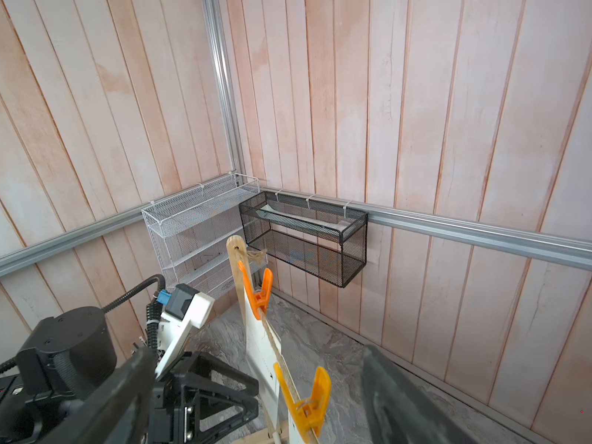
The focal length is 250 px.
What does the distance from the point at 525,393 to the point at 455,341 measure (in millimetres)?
125

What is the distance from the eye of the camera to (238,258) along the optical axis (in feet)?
1.14

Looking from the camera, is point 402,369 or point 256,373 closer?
point 256,373

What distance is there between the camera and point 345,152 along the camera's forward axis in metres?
0.61

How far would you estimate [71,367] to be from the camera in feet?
0.63

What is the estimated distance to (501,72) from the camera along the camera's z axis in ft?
1.40

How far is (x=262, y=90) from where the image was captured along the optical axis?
26.98 inches

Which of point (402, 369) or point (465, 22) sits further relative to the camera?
point (402, 369)

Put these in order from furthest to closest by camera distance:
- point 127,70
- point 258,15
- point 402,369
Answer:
point 402,369
point 258,15
point 127,70

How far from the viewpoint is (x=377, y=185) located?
59.7 centimetres

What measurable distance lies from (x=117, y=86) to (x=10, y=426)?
0.60 meters

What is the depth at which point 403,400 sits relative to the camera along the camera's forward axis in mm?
74

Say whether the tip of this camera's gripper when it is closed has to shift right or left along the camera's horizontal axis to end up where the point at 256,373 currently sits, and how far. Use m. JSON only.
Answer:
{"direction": "left", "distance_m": 0.037}

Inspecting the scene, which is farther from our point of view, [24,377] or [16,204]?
[16,204]

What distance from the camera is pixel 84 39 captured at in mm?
464

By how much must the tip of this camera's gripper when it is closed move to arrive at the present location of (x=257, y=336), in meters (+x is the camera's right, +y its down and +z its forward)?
(-0.033, 0.074, 0.190)

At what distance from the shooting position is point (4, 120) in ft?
1.28

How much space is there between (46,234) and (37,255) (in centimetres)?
4.5

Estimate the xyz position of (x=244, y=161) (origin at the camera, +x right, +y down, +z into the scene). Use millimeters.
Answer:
(-180, -191, 823)

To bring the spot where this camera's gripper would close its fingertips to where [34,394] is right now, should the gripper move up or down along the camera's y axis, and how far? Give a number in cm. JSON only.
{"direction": "down", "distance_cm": 10.0}

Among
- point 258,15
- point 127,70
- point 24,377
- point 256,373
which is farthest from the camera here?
point 258,15

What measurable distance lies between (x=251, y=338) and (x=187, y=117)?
0.60 m

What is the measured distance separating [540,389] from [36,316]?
3.395ft

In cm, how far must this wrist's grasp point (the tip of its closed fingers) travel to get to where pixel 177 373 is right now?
20.8

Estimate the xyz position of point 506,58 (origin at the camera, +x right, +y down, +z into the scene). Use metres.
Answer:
(0.307, -0.227, 0.420)

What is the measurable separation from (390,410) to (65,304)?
72.7cm

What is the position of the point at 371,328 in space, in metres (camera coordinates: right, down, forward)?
(0.203, 0.279, 0.741)
